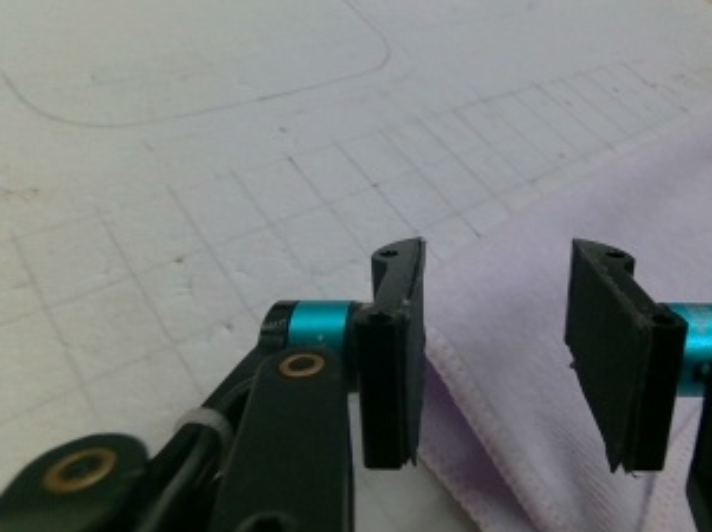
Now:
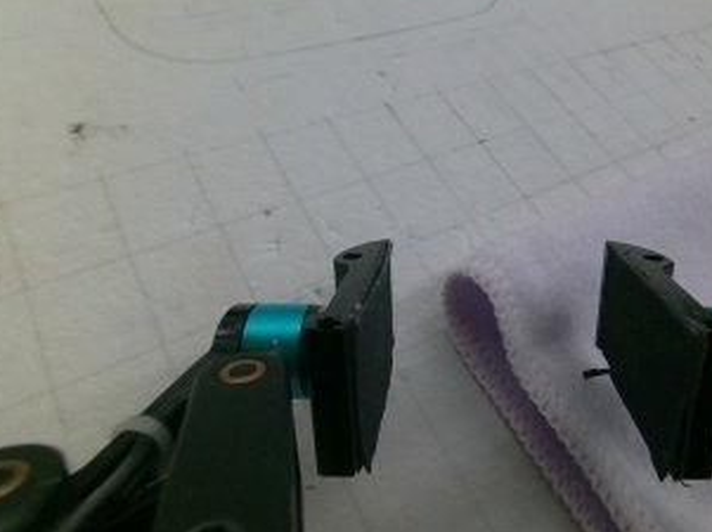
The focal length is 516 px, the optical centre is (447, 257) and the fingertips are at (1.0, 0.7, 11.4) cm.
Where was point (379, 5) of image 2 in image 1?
[280, 67]
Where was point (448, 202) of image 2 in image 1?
[346, 240]
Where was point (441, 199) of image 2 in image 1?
[339, 238]
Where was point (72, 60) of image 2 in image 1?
out of view
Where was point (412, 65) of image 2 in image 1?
[312, 120]
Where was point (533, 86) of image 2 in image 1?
[421, 134]
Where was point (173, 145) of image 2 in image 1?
[86, 204]
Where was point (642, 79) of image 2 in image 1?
[518, 123]
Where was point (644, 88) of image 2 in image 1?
[520, 131]
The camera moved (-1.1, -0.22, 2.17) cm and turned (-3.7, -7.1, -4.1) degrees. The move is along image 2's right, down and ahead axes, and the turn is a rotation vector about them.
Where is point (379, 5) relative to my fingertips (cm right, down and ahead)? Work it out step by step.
Same point in image 1: (280, 67)
Lens distortion: small
Corrected for the turn = (280, 67) rotated by (3.7, 7.1, 4.1) degrees = (360, 25)
Disparity in y = 25 − 5 = 20 px
Pixels from centre = 25 − 257 = -232 px
Depth = (focal length × move down − pixels from centre × move ahead) ÷ disparity = (516 × (-0.22) − (-232) × 2.17) ÷ 20 = (-113.52 − (-503.44)) ÷ 20 = 389.92 ÷ 20 = 19.5 cm
Right of the camera = (x − centre x) × depth ÷ focal length = (379 − 447) × 19.5 ÷ 516 = -2.6 cm
Down from the camera = (y − centre y) × depth ÷ focal length = (5 − 257) × 19.5 ÷ 516 = -9.5 cm
Offset = (right, down, depth) − fingertips = (-2.6, -9.5, 19.5) − (1.0, 0.7, 11.4) = (-3.6, -10.2, 8.1) cm
Between the fingers? no
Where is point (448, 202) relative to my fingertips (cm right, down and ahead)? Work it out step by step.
Same point in image 1: (346, 240)
Lens distortion: small
Corrected for the turn = (346, 240) rotated by (3.7, 7.1, 4.1) degrees = (413, 202)
Disparity in x = 413 − 448 = -35 px
Pixels from centre = 413 − 447 = -34 px
Depth = (focal length × move right − pixels from centre × move ahead) ÷ disparity = (516 × (-1.1) − (-34) × 2.17) ÷ (-35) = (-567.6 − (-73.78)) ÷ (-35) = -493.82 ÷ (-35) = 14.1 cm
Right of the camera = (x − centre x) × depth ÷ focal length = (448 − 447) × 14.1 ÷ 516 = 0.0 cm
Down from the camera = (y − centre y) × depth ÷ focal length = (202 − 257) × 14.1 ÷ 516 = -1.5 cm
Offset = (right, down, depth) − fingertips = (0.0, -1.5, 14.1) − (1.0, 0.7, 11.4) = (-1.0, -2.2, 2.7) cm
Between the fingers? no
